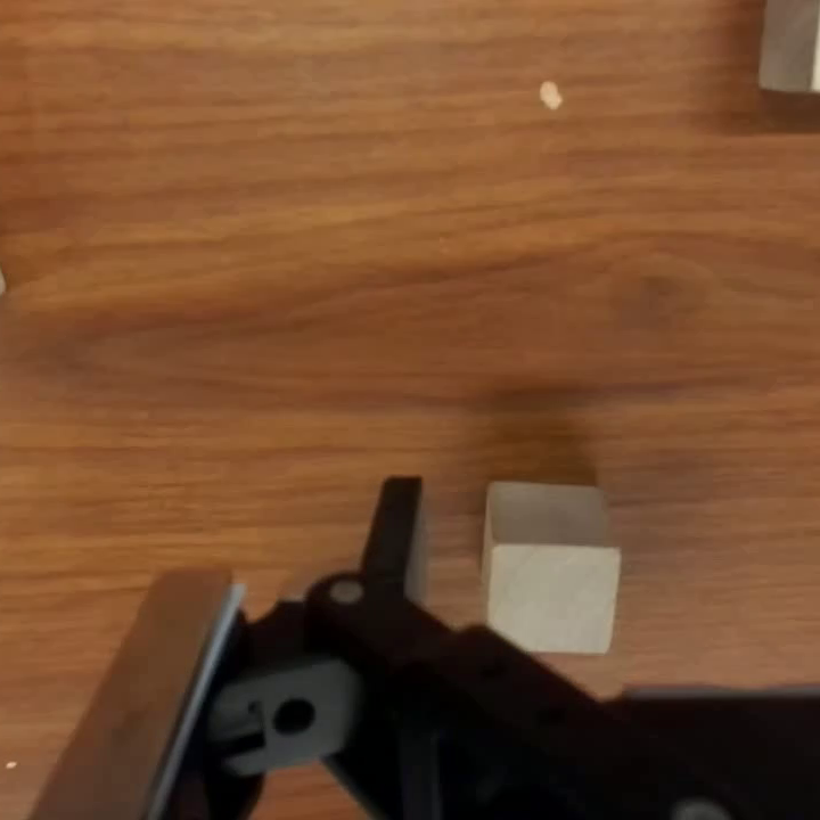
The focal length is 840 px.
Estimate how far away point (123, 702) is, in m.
0.089
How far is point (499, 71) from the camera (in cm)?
17.4
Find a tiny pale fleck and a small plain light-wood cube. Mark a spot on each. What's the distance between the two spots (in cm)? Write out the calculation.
Tiny pale fleck: at (550, 97), depth ≈ 17.6 cm
Small plain light-wood cube: at (554, 598), depth ≈ 18.5 cm
Offset across the image ≈ 10.8 cm
Depth offset = 18.5 - 17.6 = 0.9 cm
Straight-line distance = √(offset across the image² + depth offset²) = √(10.8² + 0.9²) = 10.8 cm
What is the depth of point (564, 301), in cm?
19.1
